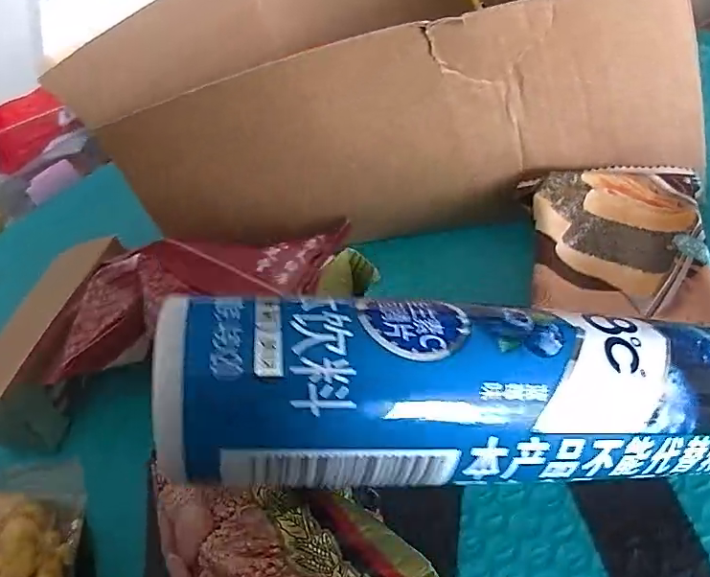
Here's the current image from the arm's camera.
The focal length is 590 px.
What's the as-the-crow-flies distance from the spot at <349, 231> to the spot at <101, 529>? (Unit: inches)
5.9in
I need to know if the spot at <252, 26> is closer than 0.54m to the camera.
yes
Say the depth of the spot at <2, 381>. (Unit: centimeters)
20.2cm
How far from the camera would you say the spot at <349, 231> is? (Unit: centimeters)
24.2cm
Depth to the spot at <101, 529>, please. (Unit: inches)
6.8in
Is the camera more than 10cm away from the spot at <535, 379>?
no
